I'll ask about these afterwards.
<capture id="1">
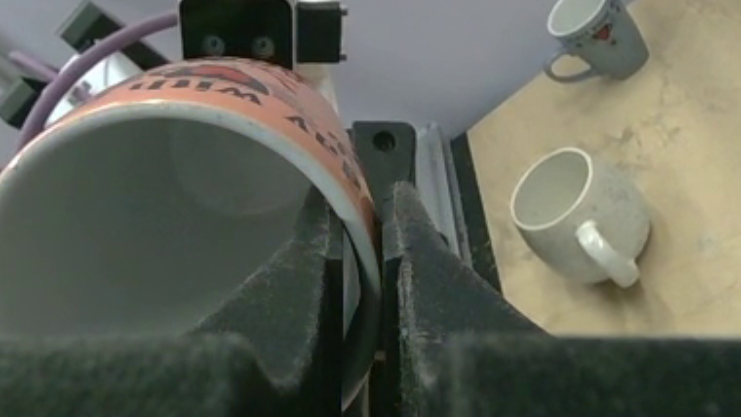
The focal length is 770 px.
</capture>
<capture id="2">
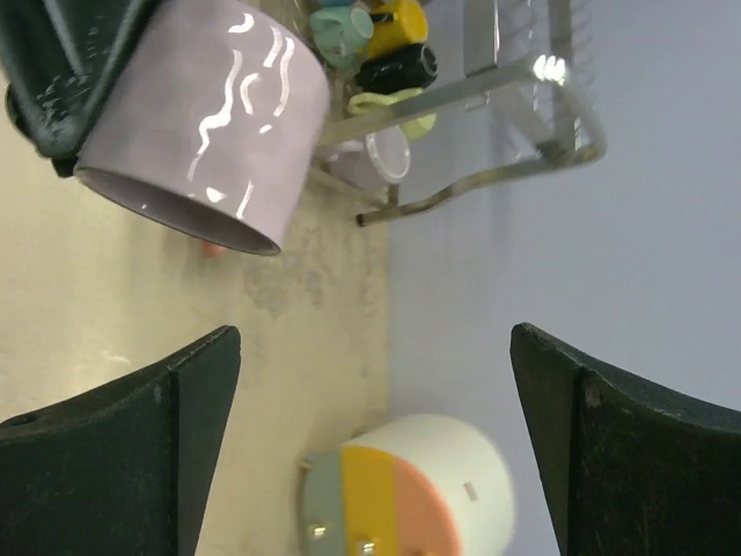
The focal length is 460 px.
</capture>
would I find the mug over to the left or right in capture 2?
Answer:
left
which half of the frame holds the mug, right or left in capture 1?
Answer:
right
